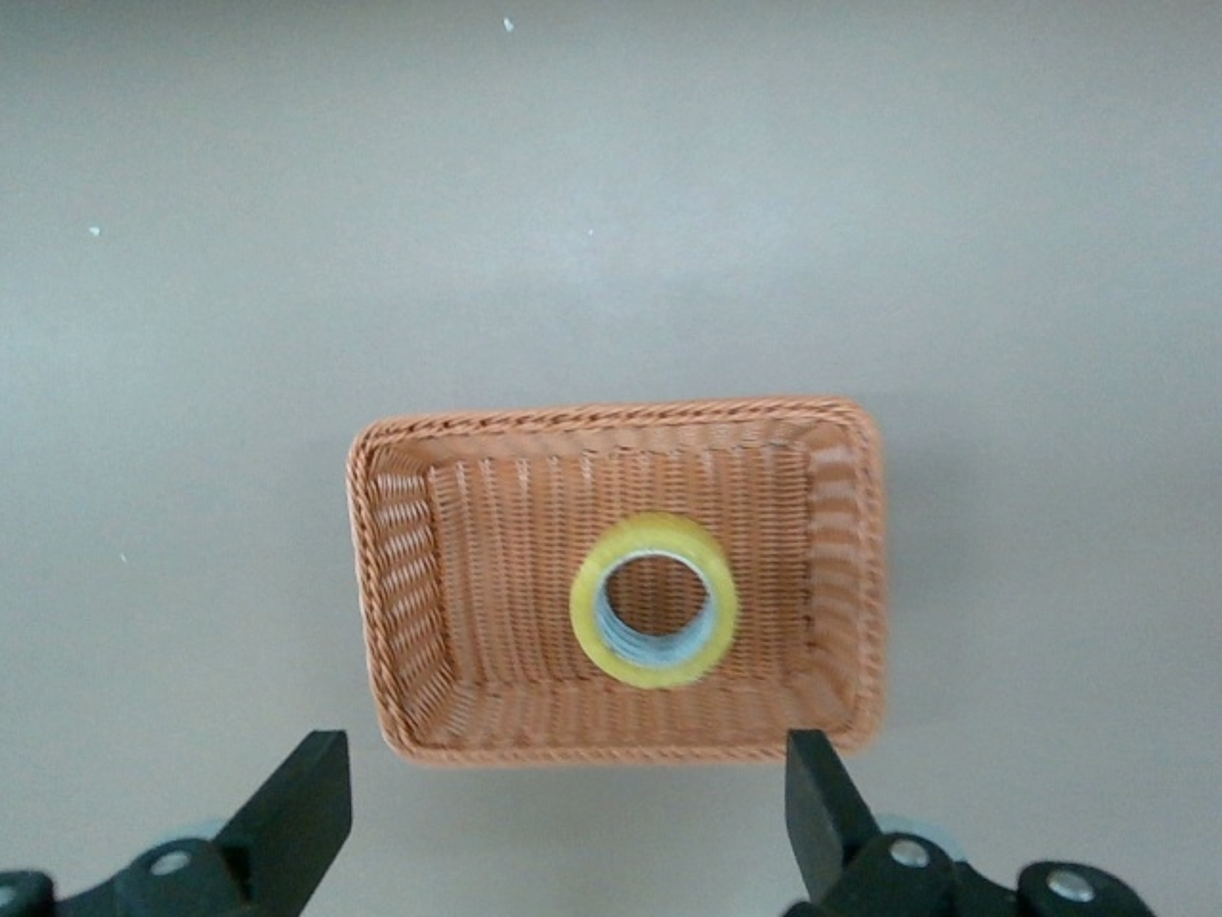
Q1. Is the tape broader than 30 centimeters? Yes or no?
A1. no

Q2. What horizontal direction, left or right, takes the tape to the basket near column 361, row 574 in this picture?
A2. left

